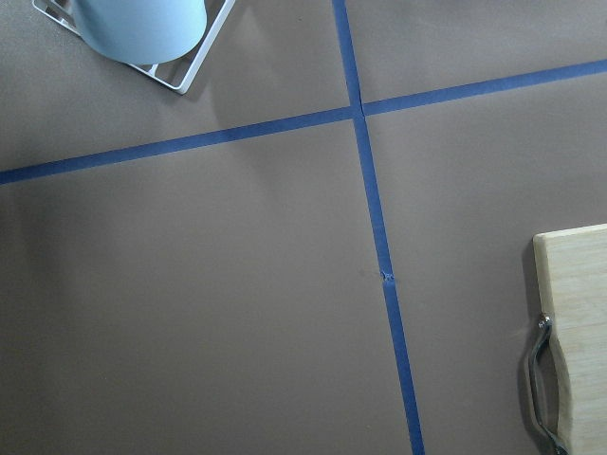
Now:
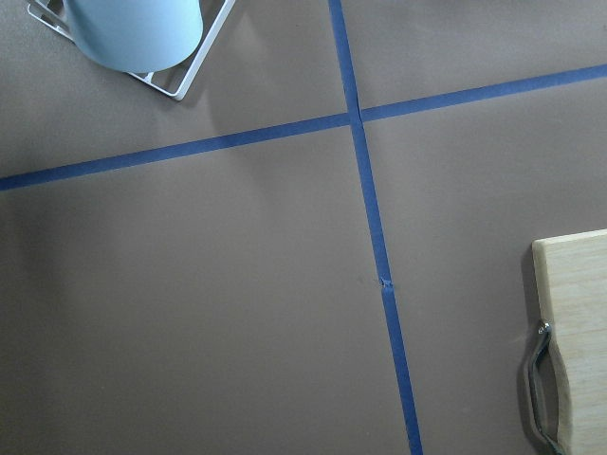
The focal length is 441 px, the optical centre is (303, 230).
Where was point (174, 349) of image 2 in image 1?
[177, 341]
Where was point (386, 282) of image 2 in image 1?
[388, 276]
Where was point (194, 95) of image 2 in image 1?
[198, 88]
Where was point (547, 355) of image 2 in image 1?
[548, 349]
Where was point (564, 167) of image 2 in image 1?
[566, 161]
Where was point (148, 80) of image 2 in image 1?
[152, 73]
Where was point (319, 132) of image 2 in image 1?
[321, 126]
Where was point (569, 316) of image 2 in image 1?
[570, 309]
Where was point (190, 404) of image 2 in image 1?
[192, 396]
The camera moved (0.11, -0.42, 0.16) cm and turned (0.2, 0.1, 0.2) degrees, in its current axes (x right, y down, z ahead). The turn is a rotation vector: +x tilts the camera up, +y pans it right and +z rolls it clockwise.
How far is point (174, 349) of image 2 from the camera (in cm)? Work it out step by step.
Same point in image 1: (177, 341)
Lens distortion: small
Without the rotation = (177, 341) rotated by (-0.2, -0.1, -0.2) degrees = (176, 343)
Shift in y = 343 − 349 = -6 px, too small to triangulate
Estimated depth ≈ 34.5 cm
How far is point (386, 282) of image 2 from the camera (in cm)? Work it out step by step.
Same point in image 1: (388, 276)
Lens distortion: small
Without the rotation = (388, 276) rotated by (-0.2, -0.1, -0.2) degrees = (387, 277)
Shift in y = 277 − 282 = -5 px, too small to triangulate
Estimated depth ≈ 34.3 cm
